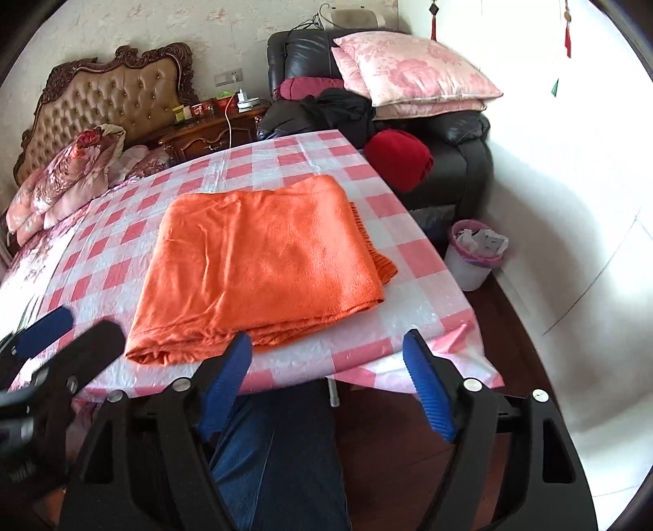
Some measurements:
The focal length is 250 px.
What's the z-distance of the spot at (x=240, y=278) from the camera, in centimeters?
25.1 centimeters
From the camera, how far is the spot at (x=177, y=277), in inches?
10.0 inches
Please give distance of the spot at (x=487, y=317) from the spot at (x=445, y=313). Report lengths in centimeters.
84.0 centimeters
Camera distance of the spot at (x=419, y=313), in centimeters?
23.9 centimeters
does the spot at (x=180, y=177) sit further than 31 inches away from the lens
no
